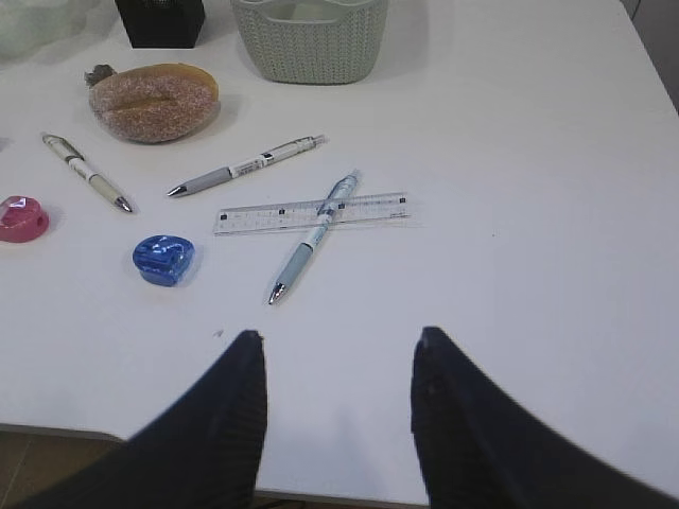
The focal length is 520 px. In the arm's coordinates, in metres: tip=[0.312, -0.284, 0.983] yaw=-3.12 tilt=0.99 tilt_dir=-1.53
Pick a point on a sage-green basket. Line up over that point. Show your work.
Sage-green basket: at (300, 41)
Spot straight below the gripper: (340, 477)
Gap right in the picture ≈ -0.032 m
Gap up in the picture ≈ 0.378 m
Picture right, in the arm's axes = (cos(yaw), sin(yaw)) = (cos(-3.12), sin(-3.12)) = (-1.000, -0.022)
Picture up, in the arm's axes = (-sin(yaw), cos(yaw)) = (0.022, -1.000)
Move = gap right × picture right + gap up × picture up = -0.032 × (-1.000, -0.022) + 0.378 × (0.022, -1.000) = (0.040, -0.377) m
Goal = tip + move = (0.312, -0.284) + (0.040, -0.377) = (0.352, -0.661) m
Distance to move = √(0.040² + (-0.377)²) = 0.379 m
Lined up before moving (within 0.02 m)? 0.379 ≥ 0.02, so no
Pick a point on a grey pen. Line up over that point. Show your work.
Grey pen: at (220, 175)
Spot straight below the gripper: (340, 477)
Gap right in the picture ≈ -0.101 m
Gap up in the picture ≈ 0.244 m
Picture right, in the arm's axes = (cos(yaw), sin(yaw)) = (cos(-3.12), sin(-3.12)) = (-1.000, -0.022)
Picture up, in the arm's axes = (-sin(yaw), cos(yaw)) = (0.022, -1.000)
Move = gap right × picture right + gap up × picture up = -0.101 × (-1.000, -0.022) + 0.244 × (0.022, -1.000) = (0.106, -0.242) m
Goal = tip + move = (0.312, -0.284) + (0.106, -0.242) = (0.418, -0.526) m
Distance to move = √(0.106² + (-0.242)²) = 0.264 m
Lined up before moving (within 0.02 m)? 0.264 ≥ 0.02, so no
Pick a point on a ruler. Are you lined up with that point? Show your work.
Ruler: at (376, 207)
Spot straight below the gripper: (340, 477)
Gap right in the picture ≈ 0.032 m
Gap up in the picture ≈ 0.205 m
Picture right, in the arm's axes = (cos(yaw), sin(yaw)) = (cos(-3.12), sin(-3.12)) = (-1.000, -0.022)
Picture up, in the arm's axes = (-sin(yaw), cos(yaw)) = (0.022, -1.000)
Move = gap right × picture right + gap up × picture up = 0.032 × (-1.000, -0.022) + 0.205 × (0.022, -1.000) = (-0.027, -0.206) m
Goal = tip + move = (0.312, -0.284) + (-0.027, -0.206) = (0.285, -0.490) m
Distance to move = √((-0.027)² + (-0.206)²) = 0.208 m
Lined up (within 0.02 m)? 0.208 ≥ 0.02, so no
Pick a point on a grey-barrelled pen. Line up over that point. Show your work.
Grey-barrelled pen: at (76, 161)
Spot straight below the gripper: (340, 477)
Gap right in the picture ≈ -0.230 m
Gap up in the picture ≈ 0.265 m
Picture right, in the arm's axes = (cos(yaw), sin(yaw)) = (cos(-3.12), sin(-3.12)) = (-1.000, -0.022)
Picture up, in the arm's axes = (-sin(yaw), cos(yaw)) = (0.022, -1.000)
Move = gap right × picture right + gap up × picture up = -0.230 × (-1.000, -0.022) + 0.265 × (0.022, -1.000) = (0.236, -0.260) m
Goal = tip + move = (0.312, -0.284) + (0.236, -0.260) = (0.548, -0.544) m
Distance to move = √(0.236² + (-0.260)²) = 0.351 m
Lined up before moving (within 0.02 m)? 0.351 ≥ 0.02, so no
